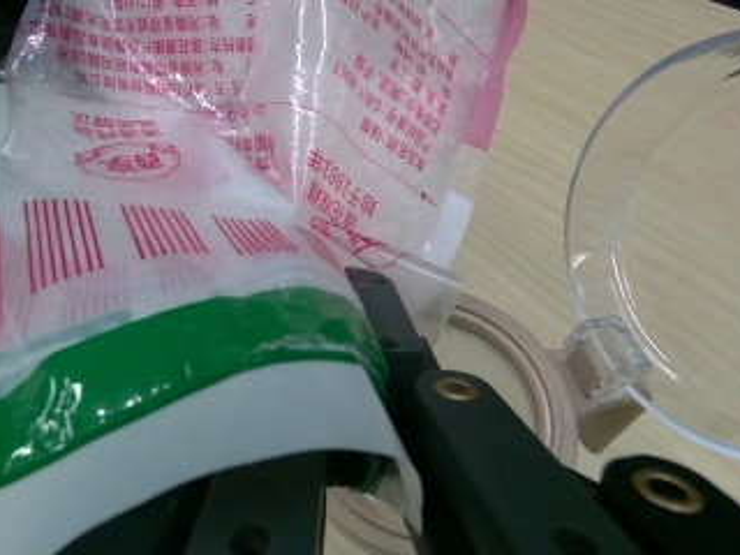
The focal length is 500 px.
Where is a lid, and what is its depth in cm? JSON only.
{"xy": [678, 200], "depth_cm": 28.3}
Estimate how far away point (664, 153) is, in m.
0.119
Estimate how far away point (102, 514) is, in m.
0.053
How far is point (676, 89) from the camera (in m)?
0.105
